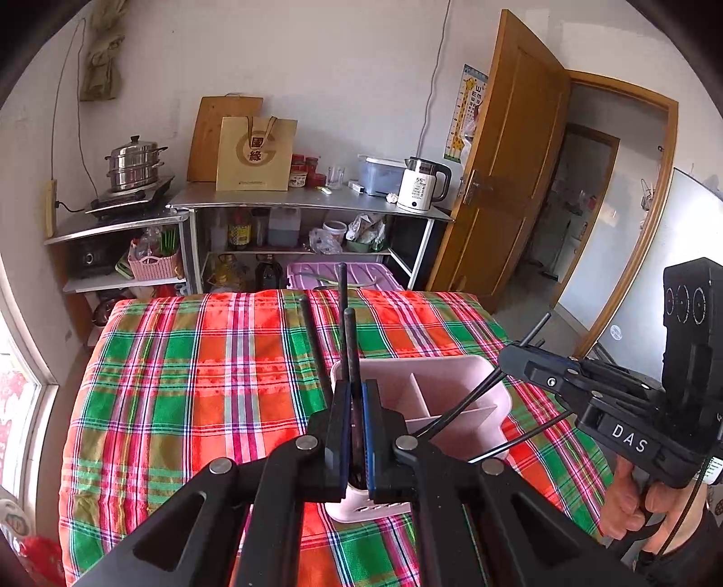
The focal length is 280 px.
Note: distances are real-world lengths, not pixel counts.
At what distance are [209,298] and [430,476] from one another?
0.478 metres

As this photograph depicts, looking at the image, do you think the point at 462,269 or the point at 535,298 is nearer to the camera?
the point at 462,269

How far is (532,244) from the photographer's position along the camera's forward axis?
9.613 feet

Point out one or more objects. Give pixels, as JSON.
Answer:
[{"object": "pink utensil holder", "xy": [457, 398]}]

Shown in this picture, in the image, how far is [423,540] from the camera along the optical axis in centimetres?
4.6

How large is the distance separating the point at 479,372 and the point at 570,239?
13.306 ft

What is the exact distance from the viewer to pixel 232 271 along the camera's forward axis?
130.6 centimetres

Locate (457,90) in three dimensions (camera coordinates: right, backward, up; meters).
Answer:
(0.593, -1.170, 1.345)

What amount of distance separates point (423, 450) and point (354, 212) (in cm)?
147.2

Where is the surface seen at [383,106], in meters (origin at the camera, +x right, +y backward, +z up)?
(0.133, -1.157, 1.109)

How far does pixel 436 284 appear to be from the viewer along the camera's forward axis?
4.796 feet

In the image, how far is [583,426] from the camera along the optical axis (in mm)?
92

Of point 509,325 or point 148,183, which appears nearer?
point 148,183

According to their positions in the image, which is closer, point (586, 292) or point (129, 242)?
point (129, 242)

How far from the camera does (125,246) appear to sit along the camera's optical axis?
0.848 meters

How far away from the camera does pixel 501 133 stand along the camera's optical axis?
0.991 metres

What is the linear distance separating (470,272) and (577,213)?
9.350 feet

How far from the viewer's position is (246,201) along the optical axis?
893mm
